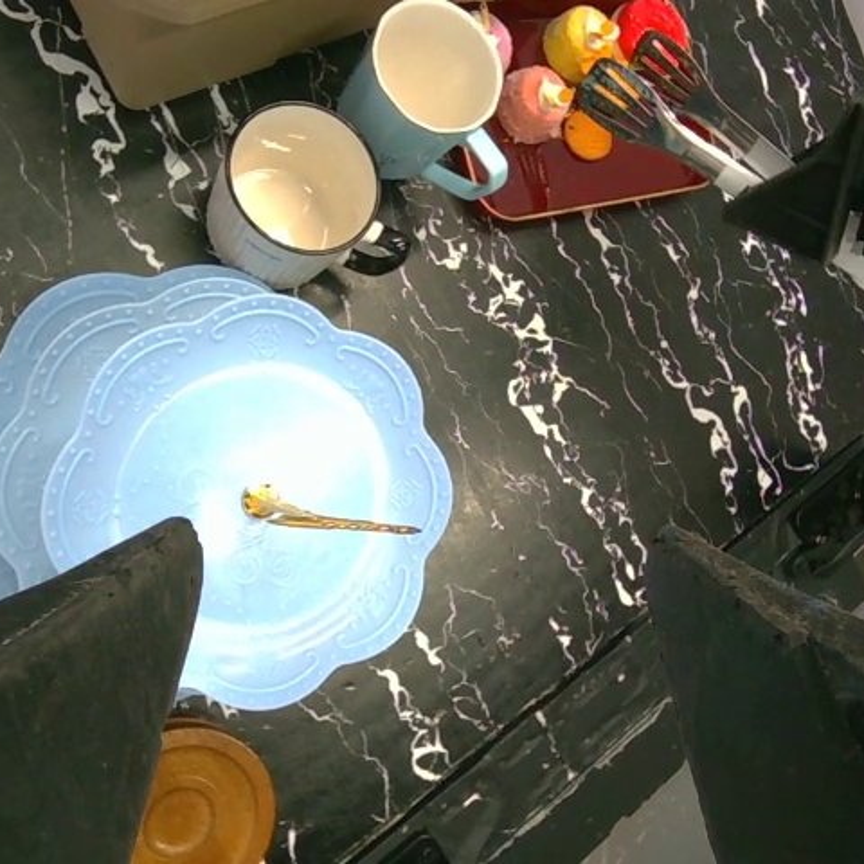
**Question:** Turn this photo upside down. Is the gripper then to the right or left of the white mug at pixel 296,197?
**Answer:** left

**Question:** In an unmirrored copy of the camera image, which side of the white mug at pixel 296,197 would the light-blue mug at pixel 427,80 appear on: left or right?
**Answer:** right

